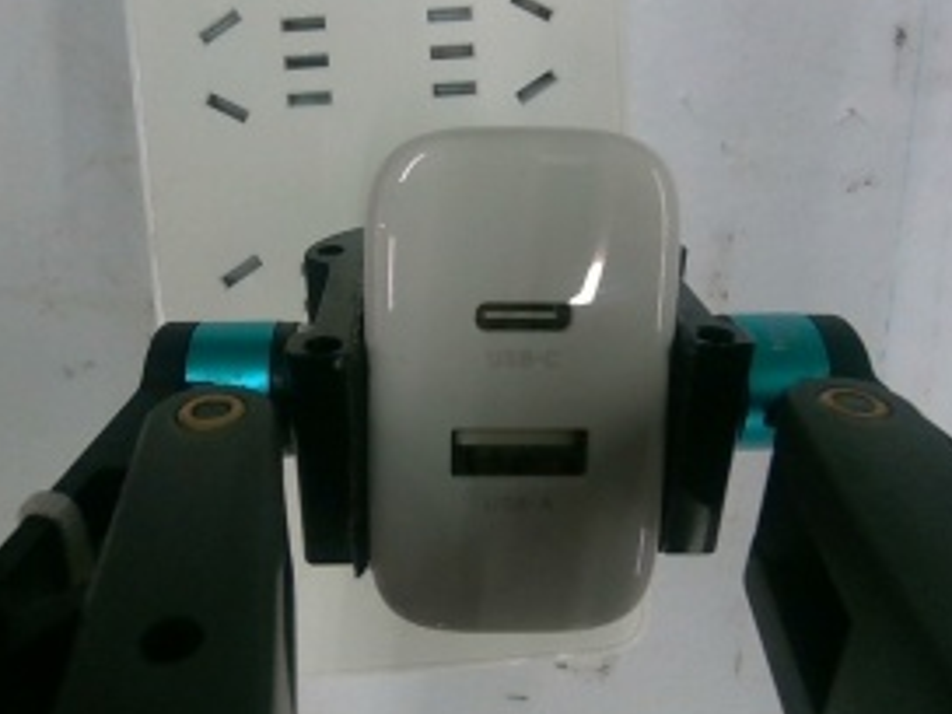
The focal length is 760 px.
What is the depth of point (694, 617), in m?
0.17
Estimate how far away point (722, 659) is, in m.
0.17
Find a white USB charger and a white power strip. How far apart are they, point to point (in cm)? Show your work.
White USB charger: pixel (519, 386), depth ≈ 8.6 cm
White power strip: pixel (386, 71), depth ≈ 13.2 cm
Gap across the image ≈ 5.4 cm
Depth gap = 13.2 - 8.6 = 4.6 cm
Straight-line distance = sqrt(gap across the image^2 + depth gap^2) = sqrt(5.4^2 + 4.6^2) = 7.1 cm
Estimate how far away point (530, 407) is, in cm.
8.6
